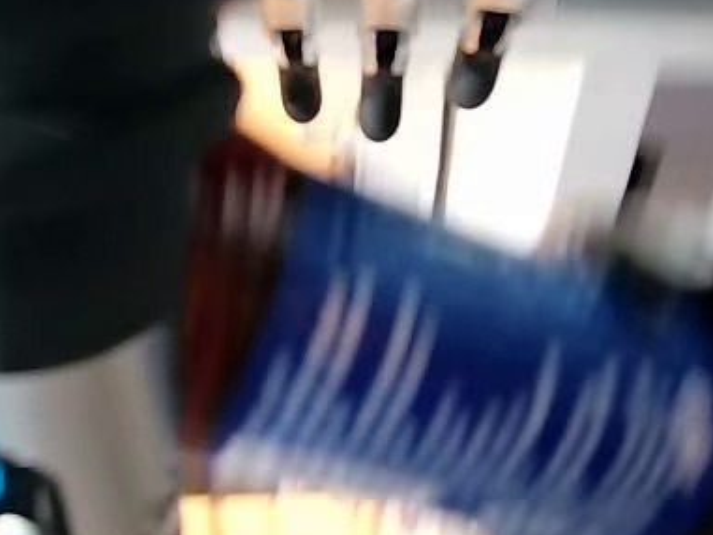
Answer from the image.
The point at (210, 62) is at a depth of 64 mm.
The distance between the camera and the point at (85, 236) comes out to 64 mm.
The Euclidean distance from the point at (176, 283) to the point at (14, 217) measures 25 mm.
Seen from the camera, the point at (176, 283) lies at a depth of 79 mm.
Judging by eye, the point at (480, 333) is 116 mm from the camera.
